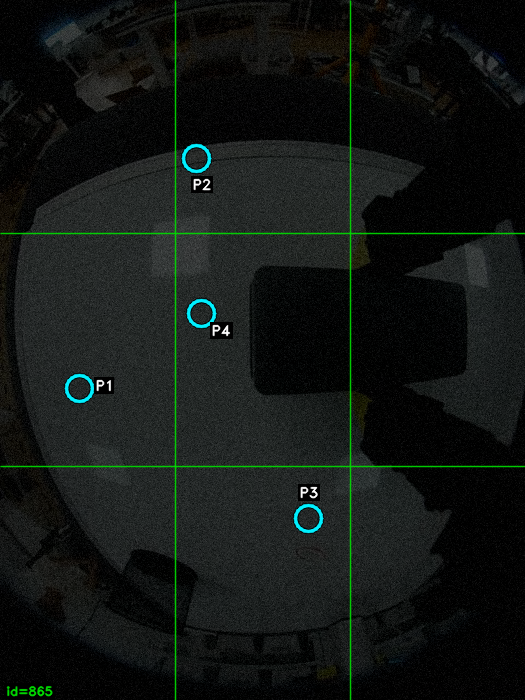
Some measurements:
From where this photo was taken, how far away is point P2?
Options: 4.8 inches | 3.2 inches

4.8 inches

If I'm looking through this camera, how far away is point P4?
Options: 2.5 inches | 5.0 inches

5.0 inches

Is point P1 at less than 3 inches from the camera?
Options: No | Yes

No

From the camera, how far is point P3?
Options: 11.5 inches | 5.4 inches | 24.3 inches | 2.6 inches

5.4 inches

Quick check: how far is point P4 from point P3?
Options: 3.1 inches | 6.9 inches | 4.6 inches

6.9 inches

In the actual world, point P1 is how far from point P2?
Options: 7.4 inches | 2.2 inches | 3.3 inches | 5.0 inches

7.4 inches

